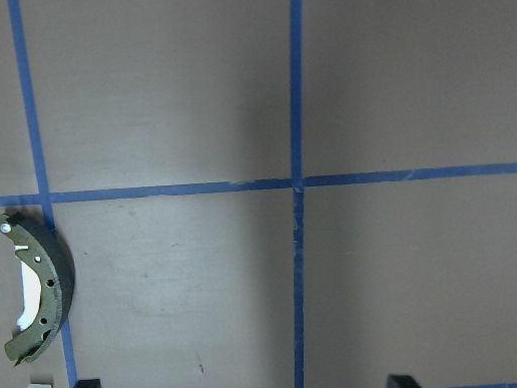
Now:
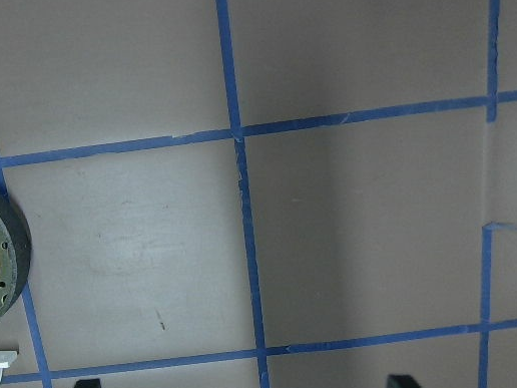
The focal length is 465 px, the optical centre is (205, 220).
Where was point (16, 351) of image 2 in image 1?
[50, 385]
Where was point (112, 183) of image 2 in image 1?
[164, 226]
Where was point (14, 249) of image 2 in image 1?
[61, 289]
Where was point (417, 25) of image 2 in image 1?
[491, 88]
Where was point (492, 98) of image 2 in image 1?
out of view
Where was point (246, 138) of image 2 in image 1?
[306, 189]
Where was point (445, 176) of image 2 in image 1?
[502, 239]
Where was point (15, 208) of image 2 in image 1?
[62, 244]
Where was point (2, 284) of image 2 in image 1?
[43, 320]
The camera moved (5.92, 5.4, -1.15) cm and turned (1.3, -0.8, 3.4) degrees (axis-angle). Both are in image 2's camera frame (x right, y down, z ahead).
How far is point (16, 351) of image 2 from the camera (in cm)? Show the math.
Match in image 1: (50, 385)
Lens distortion: small
Corrected for the turn = (50, 385) rotated by (-1.3, 0.8, -3.4) degrees = (66, 405)
Disparity in y = 405 - 351 = 54 px
Pixels from centre = 405 - 220 = 185 px
Depth = (focal length * move down - pixels from centre * move ahead) / disparity = (465 * 5.4 - 185 * (-1.15)) / 54 = (2511 - (-212.75)) / 54 = 2723.75 / 54 = 50.4 cm
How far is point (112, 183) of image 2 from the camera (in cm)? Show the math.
Match in image 1: (164, 226)
Lens distortion: small
Corrected for the turn = (164, 226) rotated by (-1.3, 0.8, -3.4) degrees = (171, 239)
Disparity in x = 171 - 112 = 59 px
Pixels from centre = 171 - 205 = -34 px
Depth = (focal length * move right - pixels from centre * move ahead) / disparity = (465 * 5.92 - (-34) * (-1.15)) / 59 = (2752.8 - 39.1) / 59 = 2713.7 / 59 = 46.0 cm
